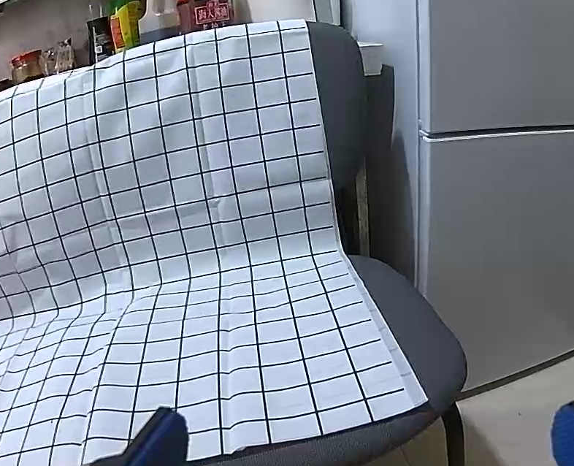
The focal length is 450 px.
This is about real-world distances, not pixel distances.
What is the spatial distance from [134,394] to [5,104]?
1.575 feet

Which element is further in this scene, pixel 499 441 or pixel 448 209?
pixel 499 441

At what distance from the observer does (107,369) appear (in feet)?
1.576

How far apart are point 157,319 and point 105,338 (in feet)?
0.249

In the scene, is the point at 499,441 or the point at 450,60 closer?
the point at 450,60

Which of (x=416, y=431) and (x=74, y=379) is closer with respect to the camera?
(x=416, y=431)

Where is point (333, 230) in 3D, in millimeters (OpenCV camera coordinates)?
(70, -4, 685)

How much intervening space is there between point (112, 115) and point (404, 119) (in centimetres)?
45.6

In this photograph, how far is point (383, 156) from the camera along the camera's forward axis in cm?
82.3

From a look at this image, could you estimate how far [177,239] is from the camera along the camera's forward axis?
669 millimetres

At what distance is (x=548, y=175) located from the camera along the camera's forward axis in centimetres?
69.6

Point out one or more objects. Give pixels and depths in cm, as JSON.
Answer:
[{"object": "pale floor", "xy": [523, 424], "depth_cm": 81.5}]

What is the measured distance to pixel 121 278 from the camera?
26.51 inches

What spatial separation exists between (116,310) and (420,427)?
0.461m

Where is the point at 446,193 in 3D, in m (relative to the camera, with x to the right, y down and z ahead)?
(0.248, -0.066, 0.678)

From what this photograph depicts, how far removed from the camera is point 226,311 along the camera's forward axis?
1.889 ft

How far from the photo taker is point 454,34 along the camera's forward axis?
0.568 m

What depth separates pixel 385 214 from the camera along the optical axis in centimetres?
85.9
